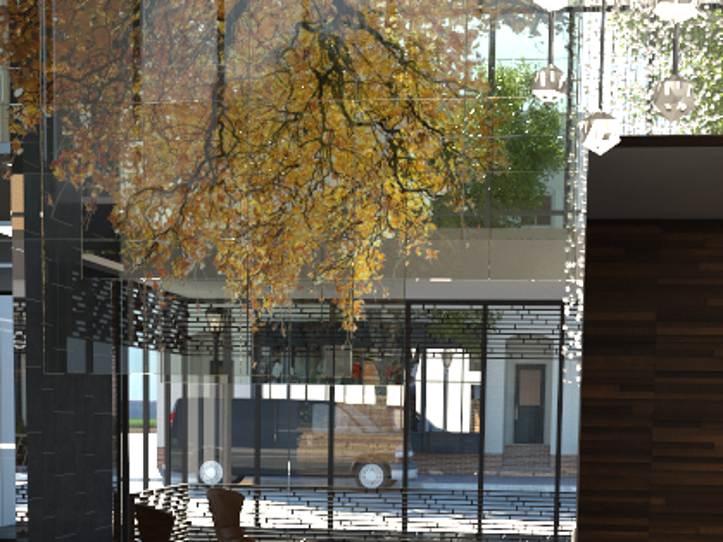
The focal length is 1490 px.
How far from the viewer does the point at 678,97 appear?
1501mm

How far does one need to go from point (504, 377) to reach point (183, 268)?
1667mm

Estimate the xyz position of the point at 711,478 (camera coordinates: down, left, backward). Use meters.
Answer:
(1.36, -2.32, -9.79)

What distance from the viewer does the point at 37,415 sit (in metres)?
7.48

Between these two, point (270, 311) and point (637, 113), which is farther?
point (637, 113)

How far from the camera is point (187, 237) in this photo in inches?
256

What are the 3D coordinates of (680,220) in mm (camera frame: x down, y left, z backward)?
(-310, -2082, -10008)

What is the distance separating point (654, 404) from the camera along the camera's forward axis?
390 inches

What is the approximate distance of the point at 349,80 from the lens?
6.46m

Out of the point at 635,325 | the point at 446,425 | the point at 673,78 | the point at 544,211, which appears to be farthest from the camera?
the point at 635,325

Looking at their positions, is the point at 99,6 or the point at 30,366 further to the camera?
the point at 30,366

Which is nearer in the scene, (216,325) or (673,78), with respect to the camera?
(673,78)

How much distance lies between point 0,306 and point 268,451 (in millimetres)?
10487

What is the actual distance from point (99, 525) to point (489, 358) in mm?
2114

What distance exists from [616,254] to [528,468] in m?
3.23

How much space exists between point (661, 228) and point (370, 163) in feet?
13.4

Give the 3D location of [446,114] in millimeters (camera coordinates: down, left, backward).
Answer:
(-615, -346, -6383)

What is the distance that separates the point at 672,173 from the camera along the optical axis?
8.23 m

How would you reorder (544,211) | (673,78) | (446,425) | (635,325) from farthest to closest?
1. (635,325)
2. (446,425)
3. (544,211)
4. (673,78)

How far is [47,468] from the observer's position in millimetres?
7448

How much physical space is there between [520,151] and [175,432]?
7.44ft

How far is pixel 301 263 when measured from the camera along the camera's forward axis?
6413 mm

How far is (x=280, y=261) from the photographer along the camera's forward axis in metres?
6.43
